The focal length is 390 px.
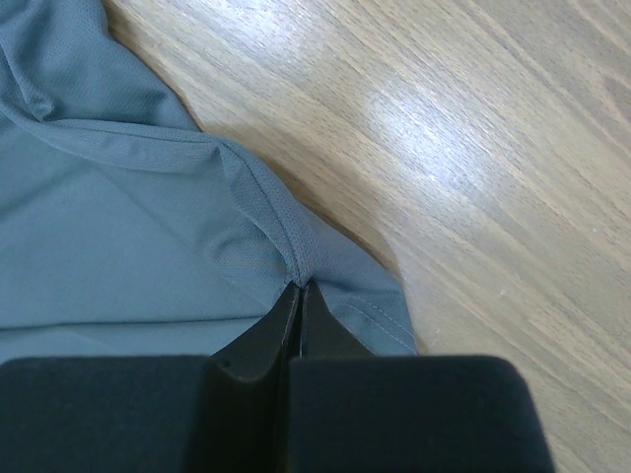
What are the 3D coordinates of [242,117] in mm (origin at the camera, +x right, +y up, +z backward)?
(-37, 59, -187)

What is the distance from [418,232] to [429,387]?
17.3 cm

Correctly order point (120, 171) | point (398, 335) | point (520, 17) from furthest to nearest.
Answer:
point (398, 335) > point (120, 171) > point (520, 17)

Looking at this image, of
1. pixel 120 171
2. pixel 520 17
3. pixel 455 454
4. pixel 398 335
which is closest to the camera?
pixel 455 454

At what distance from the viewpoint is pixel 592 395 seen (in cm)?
22.3

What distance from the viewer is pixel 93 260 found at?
8.37 inches

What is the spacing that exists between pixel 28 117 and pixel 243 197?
10.8 cm

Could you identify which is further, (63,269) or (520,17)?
(63,269)

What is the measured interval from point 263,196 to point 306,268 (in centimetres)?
3.8

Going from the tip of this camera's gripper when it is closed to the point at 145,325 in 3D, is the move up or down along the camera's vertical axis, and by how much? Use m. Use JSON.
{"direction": "down", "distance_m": 0.031}

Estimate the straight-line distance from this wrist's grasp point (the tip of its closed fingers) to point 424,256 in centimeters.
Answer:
8.3

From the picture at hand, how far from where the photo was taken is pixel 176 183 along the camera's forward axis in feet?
0.627

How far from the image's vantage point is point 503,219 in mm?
195

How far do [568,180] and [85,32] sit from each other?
233mm

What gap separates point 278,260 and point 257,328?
0.099 meters

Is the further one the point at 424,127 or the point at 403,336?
the point at 403,336

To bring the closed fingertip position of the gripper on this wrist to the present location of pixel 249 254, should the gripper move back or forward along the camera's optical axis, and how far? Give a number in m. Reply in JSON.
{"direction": "forward", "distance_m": 0.049}

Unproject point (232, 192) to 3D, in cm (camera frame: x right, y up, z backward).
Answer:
(-3.9, 2.1, -17.4)

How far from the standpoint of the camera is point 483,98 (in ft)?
0.585

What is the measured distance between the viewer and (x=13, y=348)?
229 millimetres

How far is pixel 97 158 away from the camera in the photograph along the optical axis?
0.594ft

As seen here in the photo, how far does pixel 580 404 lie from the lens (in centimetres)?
22.5

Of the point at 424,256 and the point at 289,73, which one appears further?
the point at 424,256

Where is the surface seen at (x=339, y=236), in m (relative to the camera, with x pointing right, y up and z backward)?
(0.010, 0.001, -0.186)

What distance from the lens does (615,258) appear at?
0.648ft

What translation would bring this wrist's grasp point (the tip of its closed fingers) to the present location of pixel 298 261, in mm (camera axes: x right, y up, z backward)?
(-2, 10, -14)

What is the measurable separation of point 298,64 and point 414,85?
0.055m
